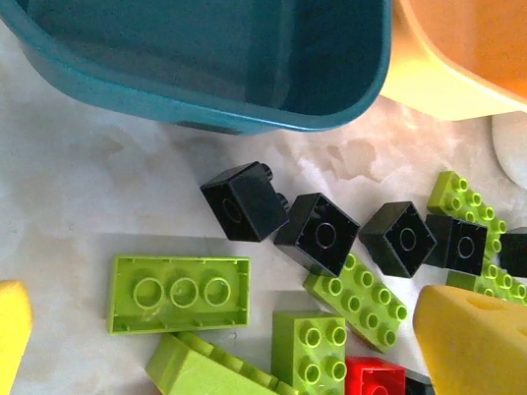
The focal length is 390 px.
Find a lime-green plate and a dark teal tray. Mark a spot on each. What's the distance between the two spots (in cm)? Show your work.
Lime-green plate: at (179, 292), depth: about 17.0 cm
Dark teal tray: at (187, 21), depth: about 20.2 cm
Difference in the image plane: about 13.1 cm
Depth difference = 20.2 - 17.0 = 3.2 cm
Distance = sqrt(difference in the image plane^2 + depth difference^2) = sqrt(13.1^2 + 3.2^2) = 13.5 cm
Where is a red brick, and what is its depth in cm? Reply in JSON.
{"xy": [373, 377], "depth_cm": 19.7}
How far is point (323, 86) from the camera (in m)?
0.19
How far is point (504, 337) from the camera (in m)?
0.07
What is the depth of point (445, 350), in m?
0.08
